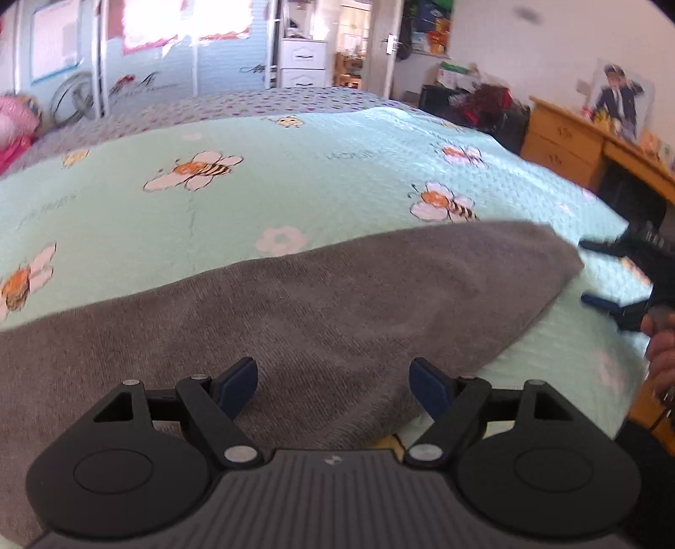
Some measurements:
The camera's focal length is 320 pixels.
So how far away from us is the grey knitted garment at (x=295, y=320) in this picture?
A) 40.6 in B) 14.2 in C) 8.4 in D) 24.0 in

C

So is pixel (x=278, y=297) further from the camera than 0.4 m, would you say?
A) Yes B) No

B

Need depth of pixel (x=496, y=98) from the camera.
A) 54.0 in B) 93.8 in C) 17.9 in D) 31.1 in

A

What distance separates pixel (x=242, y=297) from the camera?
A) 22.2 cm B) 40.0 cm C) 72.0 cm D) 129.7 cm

A

